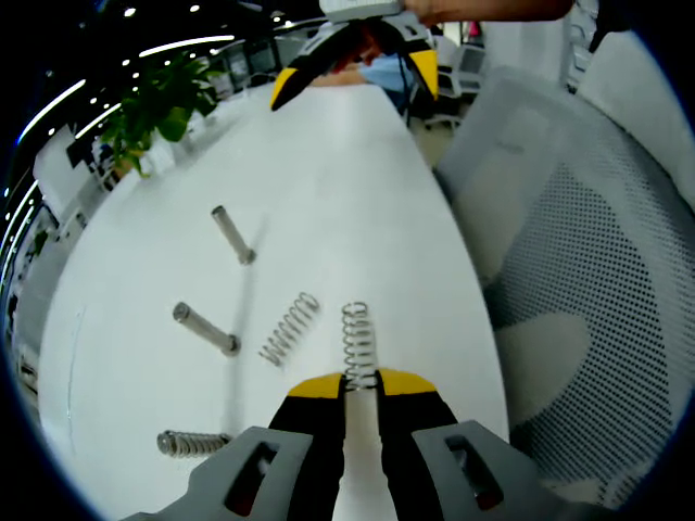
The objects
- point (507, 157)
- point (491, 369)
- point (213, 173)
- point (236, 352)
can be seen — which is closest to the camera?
point (491, 369)

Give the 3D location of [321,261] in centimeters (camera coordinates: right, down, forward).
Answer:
(-2.7, -0.3, 18.2)

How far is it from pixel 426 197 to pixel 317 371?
185 millimetres

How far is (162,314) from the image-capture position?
162 mm

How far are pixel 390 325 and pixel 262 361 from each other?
0.09 meters

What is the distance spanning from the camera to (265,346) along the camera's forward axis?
14.2 centimetres

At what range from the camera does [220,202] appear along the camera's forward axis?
25.5 centimetres

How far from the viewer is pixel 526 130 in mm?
138

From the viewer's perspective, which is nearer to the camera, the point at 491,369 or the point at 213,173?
the point at 491,369

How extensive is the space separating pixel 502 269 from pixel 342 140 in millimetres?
283

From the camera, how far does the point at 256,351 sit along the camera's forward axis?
0.14 meters

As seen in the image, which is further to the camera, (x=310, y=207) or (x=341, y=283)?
(x=310, y=207)

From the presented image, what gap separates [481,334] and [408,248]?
88mm

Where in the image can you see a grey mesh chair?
(586, 272)

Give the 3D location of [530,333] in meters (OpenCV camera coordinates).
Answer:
(0.130, 0.052, 0.131)

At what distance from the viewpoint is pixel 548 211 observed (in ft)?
0.43

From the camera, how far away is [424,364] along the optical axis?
0.13m

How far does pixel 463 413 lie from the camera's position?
0.10 metres
